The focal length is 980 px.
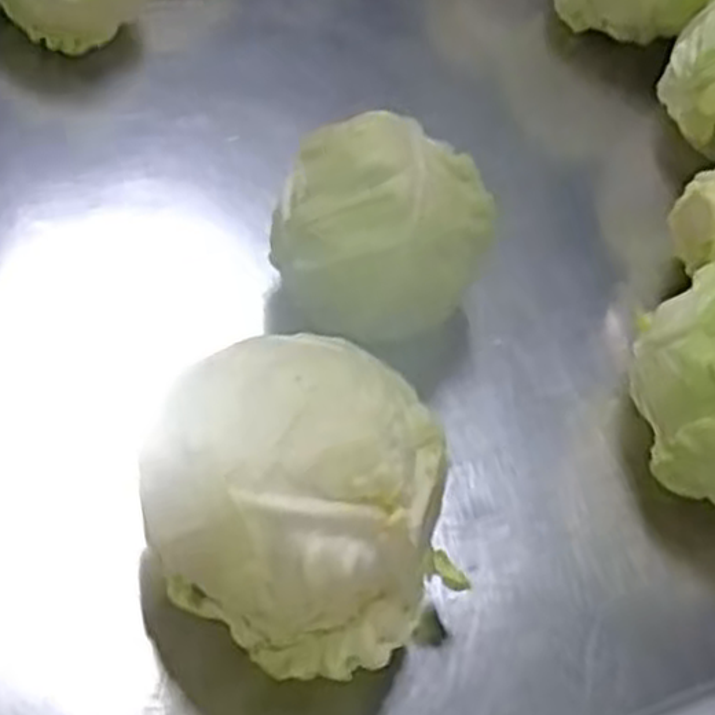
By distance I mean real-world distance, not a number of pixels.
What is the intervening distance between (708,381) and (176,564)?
25.0cm

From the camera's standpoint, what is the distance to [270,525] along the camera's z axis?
1.199 feet

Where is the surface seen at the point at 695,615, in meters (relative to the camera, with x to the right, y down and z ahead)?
(0.154, 0.117, 0.506)

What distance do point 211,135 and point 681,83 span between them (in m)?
0.30

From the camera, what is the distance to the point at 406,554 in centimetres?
39.5

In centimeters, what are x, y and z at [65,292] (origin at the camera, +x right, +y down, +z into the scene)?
(-16.6, -3.6, 54.3)

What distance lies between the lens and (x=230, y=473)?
36.4 cm

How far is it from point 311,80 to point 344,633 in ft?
1.25

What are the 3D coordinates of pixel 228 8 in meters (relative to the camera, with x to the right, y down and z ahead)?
(-0.090, -0.245, 0.663)

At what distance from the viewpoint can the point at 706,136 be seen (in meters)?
0.63

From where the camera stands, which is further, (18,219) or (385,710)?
(18,219)

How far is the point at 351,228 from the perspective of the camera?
46.9cm

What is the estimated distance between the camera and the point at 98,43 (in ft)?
1.97

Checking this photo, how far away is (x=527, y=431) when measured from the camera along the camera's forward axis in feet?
1.79

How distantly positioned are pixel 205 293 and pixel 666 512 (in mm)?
270

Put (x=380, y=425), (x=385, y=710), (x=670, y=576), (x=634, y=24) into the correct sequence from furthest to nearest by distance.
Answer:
(x=634, y=24) > (x=670, y=576) > (x=385, y=710) > (x=380, y=425)

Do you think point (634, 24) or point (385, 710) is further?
point (634, 24)

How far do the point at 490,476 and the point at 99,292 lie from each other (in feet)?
0.77

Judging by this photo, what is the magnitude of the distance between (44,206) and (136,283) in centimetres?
7.2

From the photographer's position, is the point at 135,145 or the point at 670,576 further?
the point at 135,145

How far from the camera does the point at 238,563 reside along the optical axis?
374mm

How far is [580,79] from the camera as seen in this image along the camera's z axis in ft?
2.46

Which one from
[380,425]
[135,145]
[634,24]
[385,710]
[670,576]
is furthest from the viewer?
[634,24]
